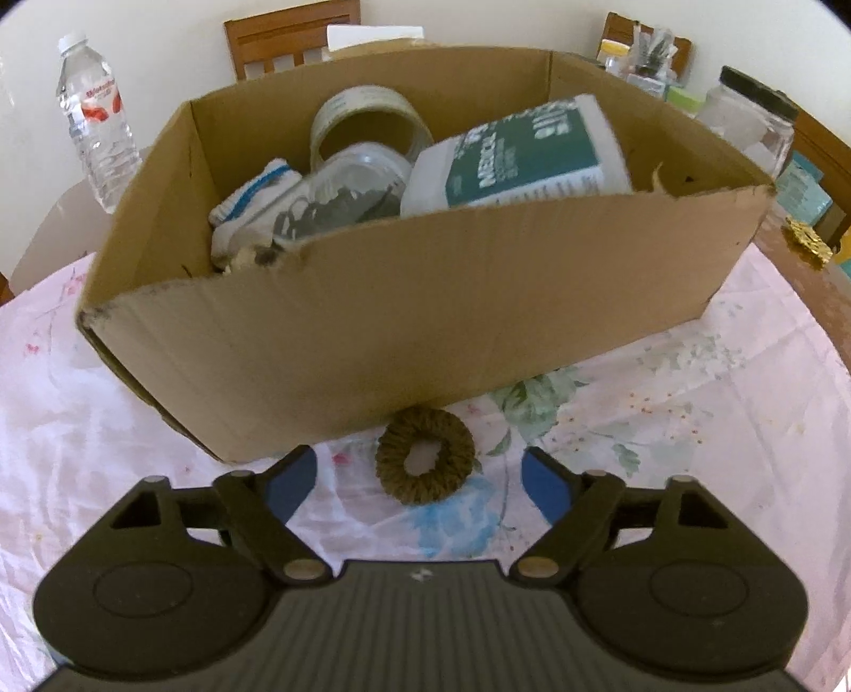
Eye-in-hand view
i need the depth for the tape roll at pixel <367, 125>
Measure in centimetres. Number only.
23.0
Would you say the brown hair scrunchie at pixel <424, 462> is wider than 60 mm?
No.
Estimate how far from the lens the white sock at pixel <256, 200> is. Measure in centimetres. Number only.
21.2
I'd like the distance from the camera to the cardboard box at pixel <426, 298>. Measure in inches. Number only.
4.3
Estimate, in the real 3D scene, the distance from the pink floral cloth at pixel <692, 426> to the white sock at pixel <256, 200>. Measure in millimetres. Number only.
276
